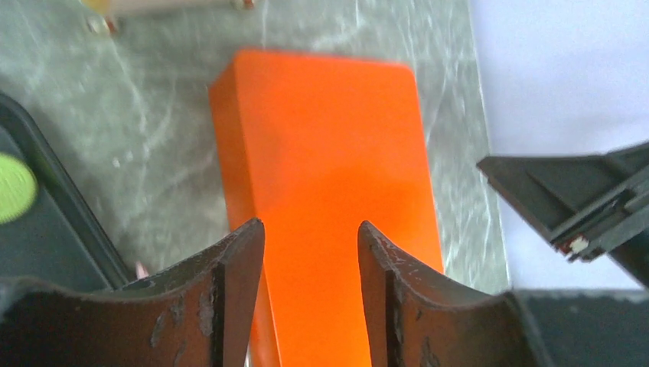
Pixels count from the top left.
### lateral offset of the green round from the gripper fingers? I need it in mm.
Left by 190 mm.

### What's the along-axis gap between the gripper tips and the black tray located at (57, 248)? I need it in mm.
26 mm.

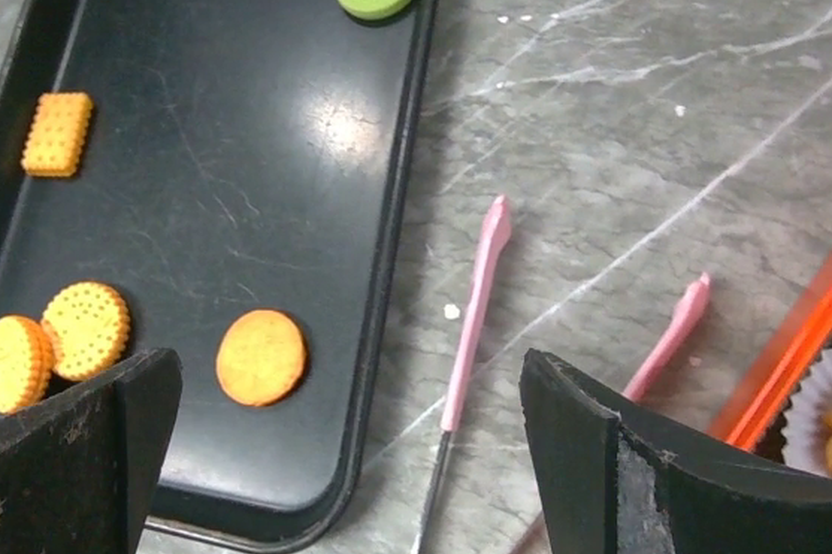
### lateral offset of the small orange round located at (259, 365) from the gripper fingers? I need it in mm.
Left by 46 mm.

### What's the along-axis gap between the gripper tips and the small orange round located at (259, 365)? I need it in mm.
77 mm.

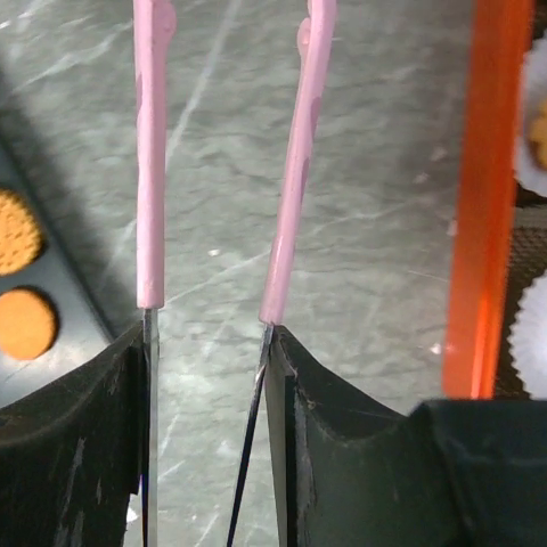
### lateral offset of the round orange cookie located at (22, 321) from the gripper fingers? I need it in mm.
Left by 120 mm.

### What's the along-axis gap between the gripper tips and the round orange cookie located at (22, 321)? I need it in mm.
86 mm.

